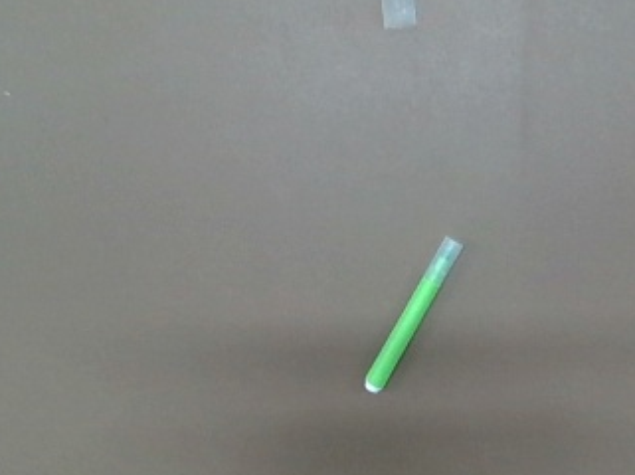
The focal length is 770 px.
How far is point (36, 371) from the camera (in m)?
0.60
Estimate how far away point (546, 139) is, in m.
0.57
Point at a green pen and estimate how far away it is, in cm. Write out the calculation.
Pixel: (398, 339)
Opposite edges: (370, 391), (455, 239)
Size in the image = sqrt((455 - 370)^2 + (391 - 239)^2) = 174 px
Physical size ≈ 13.4 cm
Distance from the camera = focal length * physical size / size in the image = 770 * 13.4 / 174 = 59.3 cm
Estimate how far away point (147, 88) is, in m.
0.57
